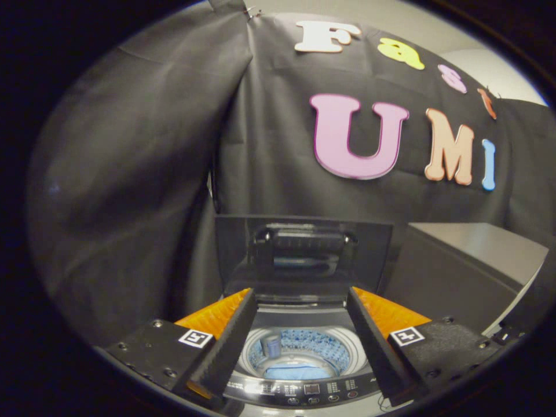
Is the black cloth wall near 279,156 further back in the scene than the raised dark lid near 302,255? Yes.
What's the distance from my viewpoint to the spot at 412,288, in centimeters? Roughly 26.6 centimeters from the viewpoint.
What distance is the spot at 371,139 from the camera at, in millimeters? Maybe 468 millimeters.
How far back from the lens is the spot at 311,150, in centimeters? About 50.4 centimeters from the camera.
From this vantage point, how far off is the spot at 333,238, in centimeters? Somewhere near 32.3 centimeters.
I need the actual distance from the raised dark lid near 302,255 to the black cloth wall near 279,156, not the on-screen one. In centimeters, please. approx 32.3 centimeters
